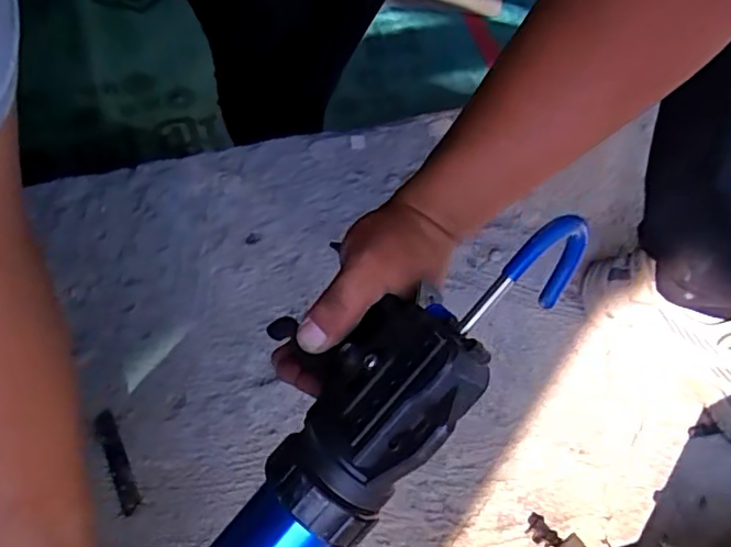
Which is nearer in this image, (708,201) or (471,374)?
(471,374)

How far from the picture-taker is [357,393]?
336mm

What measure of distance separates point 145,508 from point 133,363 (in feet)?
0.479

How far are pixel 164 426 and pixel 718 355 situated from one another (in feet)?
1.785

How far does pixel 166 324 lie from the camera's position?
2.148ft

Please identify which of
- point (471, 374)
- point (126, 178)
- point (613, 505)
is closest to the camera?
point (471, 374)

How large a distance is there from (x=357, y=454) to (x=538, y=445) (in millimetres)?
376

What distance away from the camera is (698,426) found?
663mm

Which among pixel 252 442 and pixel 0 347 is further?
pixel 252 442

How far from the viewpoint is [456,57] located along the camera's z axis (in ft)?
5.433

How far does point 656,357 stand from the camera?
0.671m

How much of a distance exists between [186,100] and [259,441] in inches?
42.98

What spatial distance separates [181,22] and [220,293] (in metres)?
1.218

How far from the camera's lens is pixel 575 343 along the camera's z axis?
692 millimetres

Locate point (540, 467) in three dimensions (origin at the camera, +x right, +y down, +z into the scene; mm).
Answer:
(172, 192, 622)

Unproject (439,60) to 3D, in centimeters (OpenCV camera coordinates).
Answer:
(18.4, -53.8, 164.9)

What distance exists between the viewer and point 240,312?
2.218 feet

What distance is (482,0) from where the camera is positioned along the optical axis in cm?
174.6

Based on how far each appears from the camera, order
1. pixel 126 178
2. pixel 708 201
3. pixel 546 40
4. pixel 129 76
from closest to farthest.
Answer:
pixel 546 40, pixel 708 201, pixel 126 178, pixel 129 76

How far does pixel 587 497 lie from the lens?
0.612 meters

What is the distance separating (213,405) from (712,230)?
477 millimetres

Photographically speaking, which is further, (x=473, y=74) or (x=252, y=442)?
(x=473, y=74)

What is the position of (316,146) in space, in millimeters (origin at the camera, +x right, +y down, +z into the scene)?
(-62, -155, 782)
